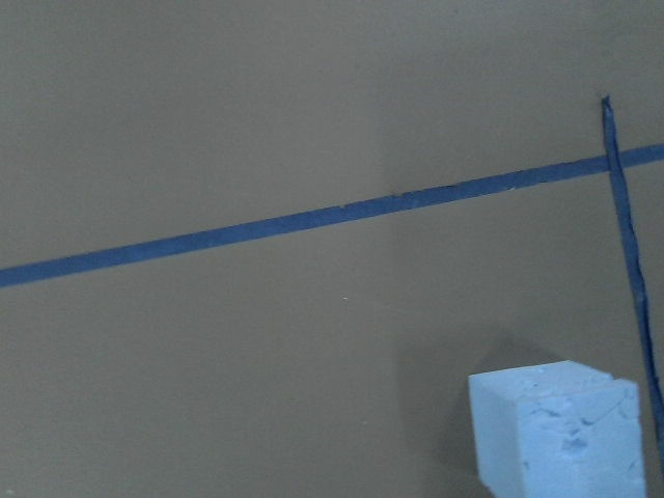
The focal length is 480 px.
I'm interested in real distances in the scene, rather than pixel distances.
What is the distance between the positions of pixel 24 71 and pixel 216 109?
0.105 meters

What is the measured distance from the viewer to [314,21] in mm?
279

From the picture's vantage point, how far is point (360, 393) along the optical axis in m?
0.276

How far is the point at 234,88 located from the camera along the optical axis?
0.897 ft

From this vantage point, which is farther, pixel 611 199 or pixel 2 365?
pixel 611 199

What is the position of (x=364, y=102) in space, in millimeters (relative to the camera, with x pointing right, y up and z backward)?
(19, 87, -280)

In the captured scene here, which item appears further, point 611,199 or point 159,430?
point 611,199

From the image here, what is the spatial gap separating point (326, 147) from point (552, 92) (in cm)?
14.1

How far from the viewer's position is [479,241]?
0.933ft

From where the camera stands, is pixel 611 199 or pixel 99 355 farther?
pixel 611 199

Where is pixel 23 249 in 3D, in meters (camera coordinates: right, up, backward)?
(-0.167, 0.001, -0.261)

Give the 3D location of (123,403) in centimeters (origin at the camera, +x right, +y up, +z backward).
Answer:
(-11.4, -8.3, -26.4)

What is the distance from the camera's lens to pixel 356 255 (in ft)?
0.911

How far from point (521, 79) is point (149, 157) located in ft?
0.726

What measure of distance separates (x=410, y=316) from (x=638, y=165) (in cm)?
16.9

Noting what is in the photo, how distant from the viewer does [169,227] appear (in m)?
0.268

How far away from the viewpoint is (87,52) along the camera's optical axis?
266mm

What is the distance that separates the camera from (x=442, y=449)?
27.9 cm

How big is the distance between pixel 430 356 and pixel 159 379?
0.502 feet

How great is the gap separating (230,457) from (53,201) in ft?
0.560

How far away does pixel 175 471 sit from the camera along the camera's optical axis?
0.870 ft
